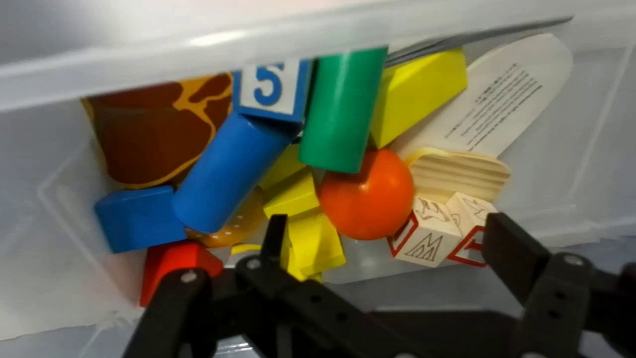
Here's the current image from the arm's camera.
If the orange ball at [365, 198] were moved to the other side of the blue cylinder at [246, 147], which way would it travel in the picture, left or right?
Left
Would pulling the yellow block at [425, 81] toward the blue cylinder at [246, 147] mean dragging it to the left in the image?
Yes
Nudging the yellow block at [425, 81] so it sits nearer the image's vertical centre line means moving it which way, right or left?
Left
